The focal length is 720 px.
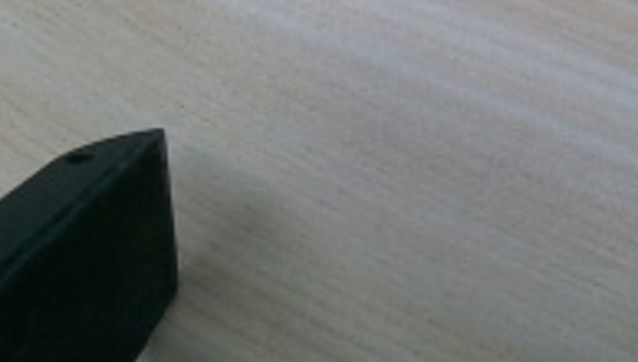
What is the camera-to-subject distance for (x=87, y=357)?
2.82 inches

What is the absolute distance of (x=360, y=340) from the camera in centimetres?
9.9

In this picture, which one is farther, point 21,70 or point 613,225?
point 21,70

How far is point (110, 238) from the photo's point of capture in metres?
0.074

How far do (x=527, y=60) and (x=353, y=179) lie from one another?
34 mm

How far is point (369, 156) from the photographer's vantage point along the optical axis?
0.109 meters

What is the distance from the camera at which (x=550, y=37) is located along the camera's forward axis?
4.37 inches

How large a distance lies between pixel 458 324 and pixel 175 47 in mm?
63

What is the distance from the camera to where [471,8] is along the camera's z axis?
11.5 centimetres

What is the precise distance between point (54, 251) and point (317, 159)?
0.164ft

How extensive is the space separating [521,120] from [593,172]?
14 mm

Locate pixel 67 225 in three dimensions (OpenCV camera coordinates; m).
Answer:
(-0.021, 0.004, 0.067)

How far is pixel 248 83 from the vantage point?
4.56 inches

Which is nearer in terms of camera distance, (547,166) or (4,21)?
(547,166)

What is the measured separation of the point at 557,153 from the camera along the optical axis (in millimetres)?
104

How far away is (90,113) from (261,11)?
0.031m

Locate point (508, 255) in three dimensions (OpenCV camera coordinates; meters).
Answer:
(0.027, 0.011, 0.100)

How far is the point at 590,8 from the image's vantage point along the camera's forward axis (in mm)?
112

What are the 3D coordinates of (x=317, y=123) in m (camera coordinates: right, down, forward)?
(0.000, -0.009, 0.112)
